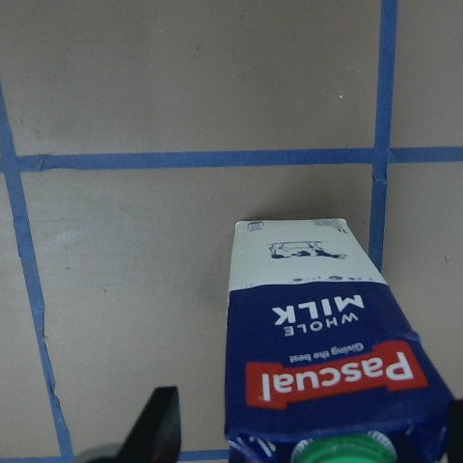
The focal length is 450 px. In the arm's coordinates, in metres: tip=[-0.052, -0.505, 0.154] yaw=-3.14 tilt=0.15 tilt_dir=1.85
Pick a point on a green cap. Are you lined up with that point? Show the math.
Green cap: pixel (371, 448)
Spot straight below the gripper: (311, 392)
Offset right in the picture ≈ 0.014 m
Offset up in the picture ≈ 0.002 m
Picture right, in the arm's axes = (cos(yaw), sin(yaw)) = (cos(-3.14), sin(-3.14)) = (-1.000, -0.002)
Picture up, in the arm's axes = (-sin(yaw), cos(yaw)) = (0.002, -1.000)
Move = offset right × picture right + offset up × picture up = 0.014 × (-1.000, -0.002) + 0.002 × (0.002, -1.000) = (-0.014, -0.002) m
New position = tip + move = (-0.052, -0.505) + (-0.014, -0.002) = (-0.066, -0.507) m
Length of the move = √((-0.014)² + (-0.002)²) = 0.014 m
Lined up (within 0.02 m)? 0.014 < 0.02, so yes
